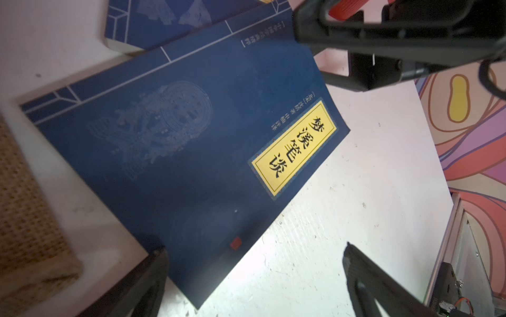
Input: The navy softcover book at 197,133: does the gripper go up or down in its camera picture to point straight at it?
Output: Up.
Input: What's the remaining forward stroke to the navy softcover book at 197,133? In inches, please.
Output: 1.7 in.
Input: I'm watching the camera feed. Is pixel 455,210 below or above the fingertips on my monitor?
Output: Above.
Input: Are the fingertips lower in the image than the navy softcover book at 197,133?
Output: Yes.
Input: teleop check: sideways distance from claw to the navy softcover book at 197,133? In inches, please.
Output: Left 1.4 in.
